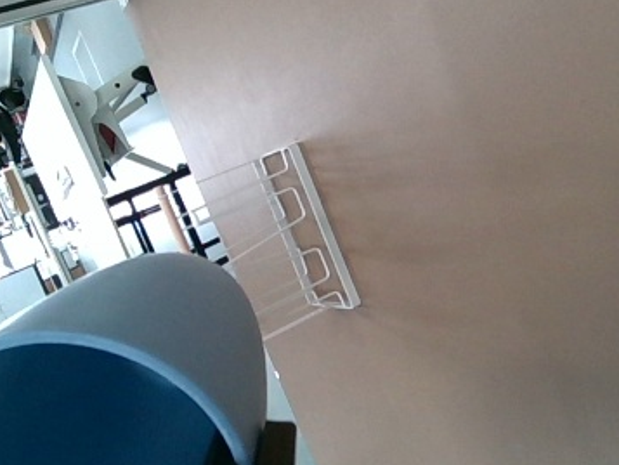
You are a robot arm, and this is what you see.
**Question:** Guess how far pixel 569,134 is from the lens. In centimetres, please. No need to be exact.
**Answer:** Maybe 49 centimetres.

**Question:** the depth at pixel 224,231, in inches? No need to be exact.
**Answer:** Close to 49 inches.

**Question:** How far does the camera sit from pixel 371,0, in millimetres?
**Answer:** It's 621 millimetres away.

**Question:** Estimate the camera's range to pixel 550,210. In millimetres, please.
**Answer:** Depth: 537 millimetres.

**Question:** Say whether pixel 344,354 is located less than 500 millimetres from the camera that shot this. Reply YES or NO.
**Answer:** NO.

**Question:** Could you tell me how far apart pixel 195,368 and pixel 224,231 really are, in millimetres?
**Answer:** That's roughly 1121 millimetres.

